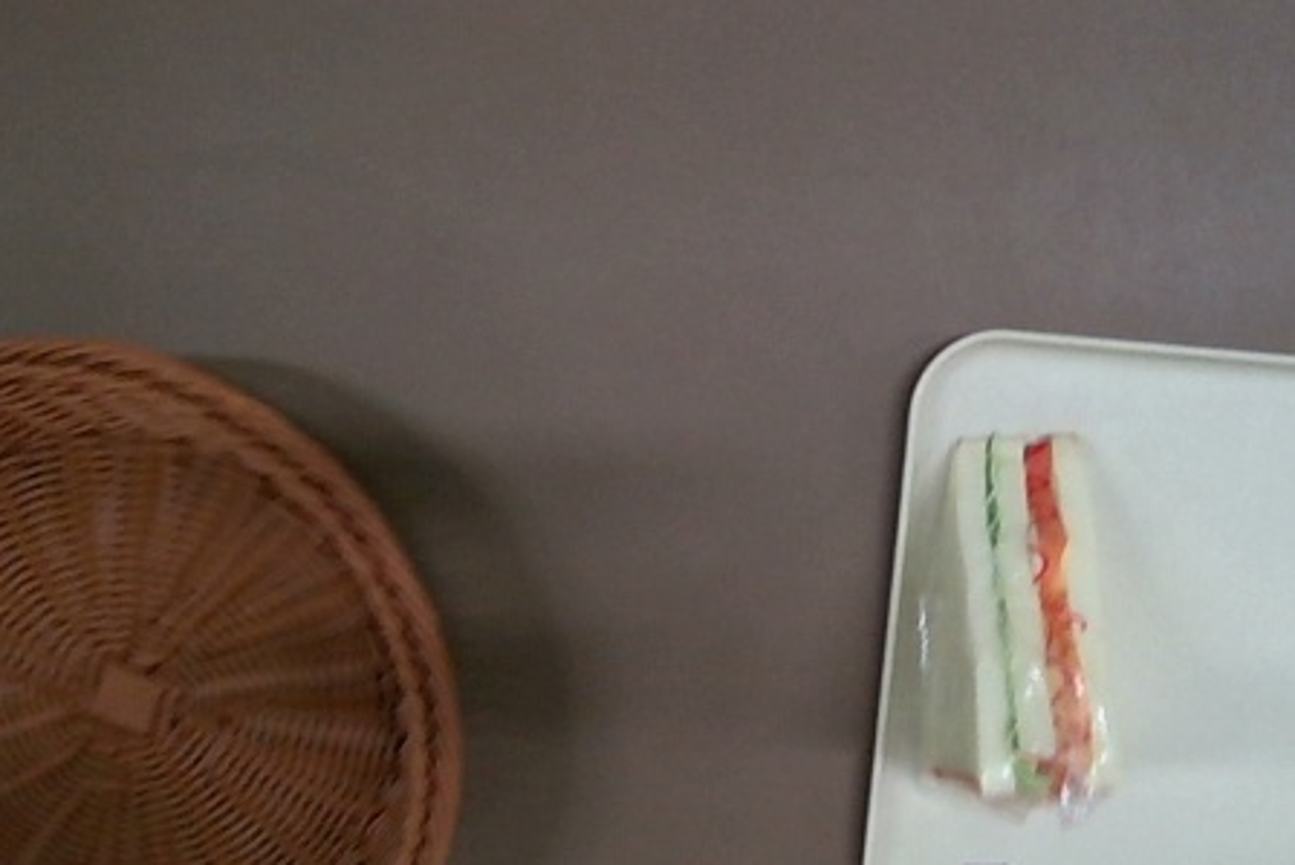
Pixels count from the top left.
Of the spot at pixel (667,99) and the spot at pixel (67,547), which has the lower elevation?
spot at pixel (667,99)

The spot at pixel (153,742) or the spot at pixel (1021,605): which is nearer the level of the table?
spot at pixel (153,742)

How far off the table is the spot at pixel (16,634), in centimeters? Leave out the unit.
1.9

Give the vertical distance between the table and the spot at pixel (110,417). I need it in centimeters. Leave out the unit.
2.6

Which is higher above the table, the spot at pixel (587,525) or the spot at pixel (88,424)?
spot at pixel (88,424)

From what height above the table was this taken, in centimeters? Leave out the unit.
45.1

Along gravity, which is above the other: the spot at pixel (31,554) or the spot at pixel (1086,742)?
spot at pixel (1086,742)

